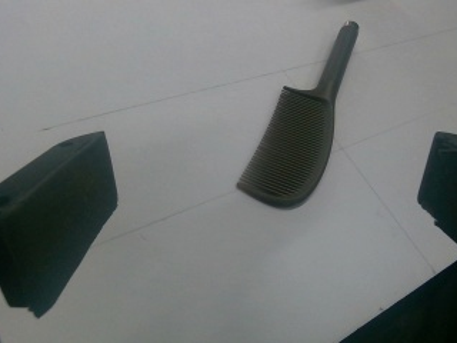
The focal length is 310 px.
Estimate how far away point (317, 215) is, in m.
0.21
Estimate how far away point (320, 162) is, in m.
0.23
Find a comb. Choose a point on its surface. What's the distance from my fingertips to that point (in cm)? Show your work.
Where the fingertips would meet: at (260, 158), depth ≈ 10.8 cm
Comb: at (294, 146), depth ≈ 23.7 cm
Ahead = object depth − fingertip depth = 23.7 − 10.8 = 12.9 cm
Right of the fingertips ≈ 3.2 cm
Down from the fingertips ≈ -1.5 cm
Total distance = √(ahead² + right² + down²) = √(12.9² + 3.2² + (-1.5)²) = 13.4 cm
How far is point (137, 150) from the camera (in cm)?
21.4
